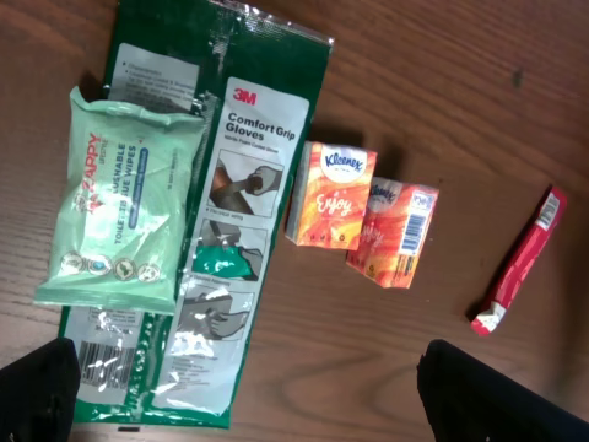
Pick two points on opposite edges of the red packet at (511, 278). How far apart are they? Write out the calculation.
Real size ≈ 15.8 cm
Edge pixels: (479, 334), (561, 192)
Size in the image = √((561 - 479)² + (334 - 192)²) = 164 px
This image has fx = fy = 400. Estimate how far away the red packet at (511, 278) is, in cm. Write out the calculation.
Distance = focal length × real size / size in the image = 400 × 15.8 / 164 = 38.5 cm
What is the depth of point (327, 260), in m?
0.324
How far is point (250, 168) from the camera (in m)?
0.270
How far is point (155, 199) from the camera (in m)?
0.240
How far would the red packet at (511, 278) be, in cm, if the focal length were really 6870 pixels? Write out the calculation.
Distance = focal length × real size / size in the image = 6870 × 15.8 / 164 = 661.9 cm
